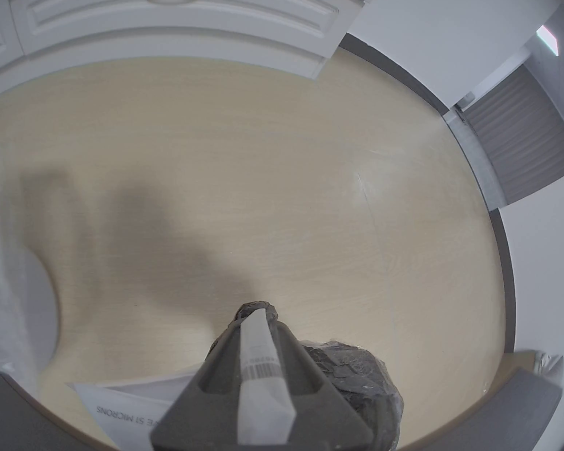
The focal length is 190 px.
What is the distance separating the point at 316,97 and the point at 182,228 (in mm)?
470

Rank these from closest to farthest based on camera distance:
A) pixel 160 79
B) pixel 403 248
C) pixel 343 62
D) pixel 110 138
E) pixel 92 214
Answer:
pixel 92 214 < pixel 110 138 < pixel 160 79 < pixel 403 248 < pixel 343 62

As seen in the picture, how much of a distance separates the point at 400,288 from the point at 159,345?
43.1 cm

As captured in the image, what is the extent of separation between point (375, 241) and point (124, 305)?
16.53 inches

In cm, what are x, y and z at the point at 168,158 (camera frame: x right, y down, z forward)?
(-16.6, -10.0, 23.9)

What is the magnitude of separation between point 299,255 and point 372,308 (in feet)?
0.57

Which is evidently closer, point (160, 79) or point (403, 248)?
point (160, 79)

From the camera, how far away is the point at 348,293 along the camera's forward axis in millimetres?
295

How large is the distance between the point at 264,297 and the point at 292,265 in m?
0.06

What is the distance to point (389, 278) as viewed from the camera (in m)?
0.35

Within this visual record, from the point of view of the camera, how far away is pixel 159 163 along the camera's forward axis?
0.23 meters

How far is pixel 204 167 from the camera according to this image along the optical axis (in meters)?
0.26

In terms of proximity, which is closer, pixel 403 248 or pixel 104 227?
pixel 104 227

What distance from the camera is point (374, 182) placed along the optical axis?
0.42 m

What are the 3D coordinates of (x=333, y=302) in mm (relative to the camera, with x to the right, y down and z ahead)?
(81, 117, 278)

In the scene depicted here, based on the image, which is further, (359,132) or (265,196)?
(359,132)

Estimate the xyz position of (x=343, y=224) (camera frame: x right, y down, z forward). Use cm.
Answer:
(11.0, -0.3, 33.3)

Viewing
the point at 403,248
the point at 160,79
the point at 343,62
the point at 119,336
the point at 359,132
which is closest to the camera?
the point at 119,336

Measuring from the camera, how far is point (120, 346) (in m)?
0.15

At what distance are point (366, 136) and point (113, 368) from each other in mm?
690

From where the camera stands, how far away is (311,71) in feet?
1.47

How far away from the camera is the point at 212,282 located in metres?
0.22

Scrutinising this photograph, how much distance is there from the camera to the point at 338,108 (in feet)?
1.55
